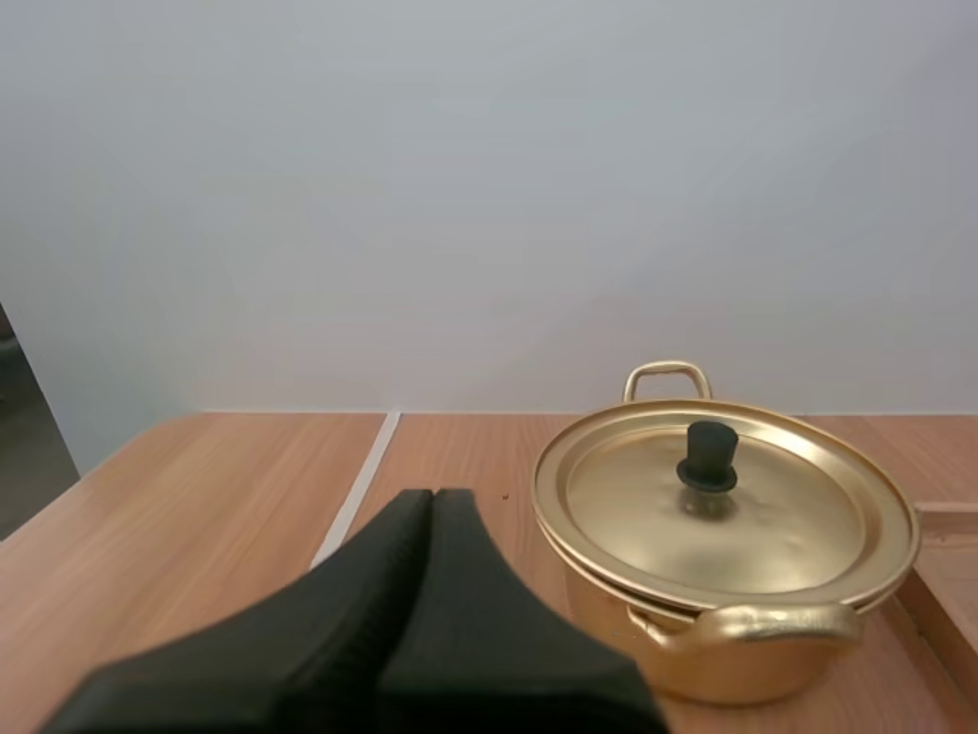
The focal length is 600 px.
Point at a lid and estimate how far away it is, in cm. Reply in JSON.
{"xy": [700, 503], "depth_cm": 26.6}
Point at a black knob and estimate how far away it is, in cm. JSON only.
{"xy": [705, 470], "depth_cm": 27.4}
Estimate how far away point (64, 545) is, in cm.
37.5
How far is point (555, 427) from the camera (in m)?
0.486
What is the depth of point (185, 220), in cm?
46.7
